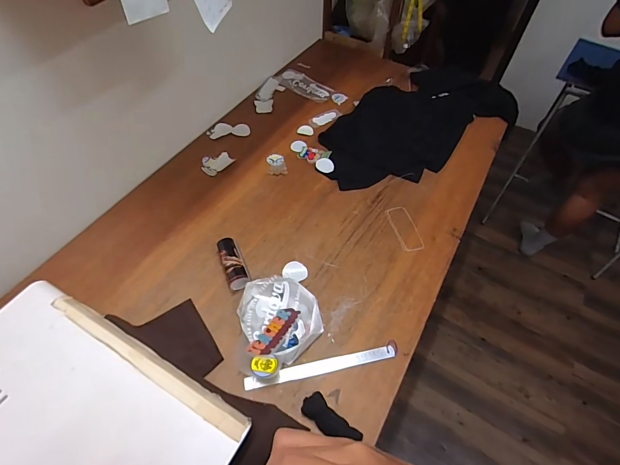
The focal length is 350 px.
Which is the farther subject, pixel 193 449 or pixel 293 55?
pixel 293 55

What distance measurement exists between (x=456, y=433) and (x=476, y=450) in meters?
0.090

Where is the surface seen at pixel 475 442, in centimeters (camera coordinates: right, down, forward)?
(65.1, 83.0, 139.9)

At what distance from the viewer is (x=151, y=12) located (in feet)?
1.796

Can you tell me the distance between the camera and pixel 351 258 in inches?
37.03

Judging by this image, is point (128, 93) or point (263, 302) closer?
point (263, 302)

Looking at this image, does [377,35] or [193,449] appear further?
[377,35]

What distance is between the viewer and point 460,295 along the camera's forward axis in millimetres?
1703

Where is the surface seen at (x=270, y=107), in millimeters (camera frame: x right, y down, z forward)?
(-145, -461, 1311)

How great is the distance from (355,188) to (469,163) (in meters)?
0.384

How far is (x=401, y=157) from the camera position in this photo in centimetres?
118.8

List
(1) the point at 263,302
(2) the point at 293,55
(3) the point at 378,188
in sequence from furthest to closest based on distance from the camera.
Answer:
(2) the point at 293,55, (3) the point at 378,188, (1) the point at 263,302

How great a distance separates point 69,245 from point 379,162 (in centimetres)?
93.9

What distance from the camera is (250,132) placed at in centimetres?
123.0

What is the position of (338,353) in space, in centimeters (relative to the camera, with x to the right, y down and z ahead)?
(6.6, 27.3, 80.3)

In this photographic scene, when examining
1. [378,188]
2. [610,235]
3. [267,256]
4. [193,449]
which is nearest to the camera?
[193,449]

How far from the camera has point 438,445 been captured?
138.0 centimetres

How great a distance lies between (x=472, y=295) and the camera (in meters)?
1.715

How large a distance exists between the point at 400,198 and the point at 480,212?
3.756ft

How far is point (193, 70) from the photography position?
43.94 inches

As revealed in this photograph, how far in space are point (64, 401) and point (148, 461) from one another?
0.571 ft

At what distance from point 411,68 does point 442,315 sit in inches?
43.50

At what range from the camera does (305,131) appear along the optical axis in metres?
1.237
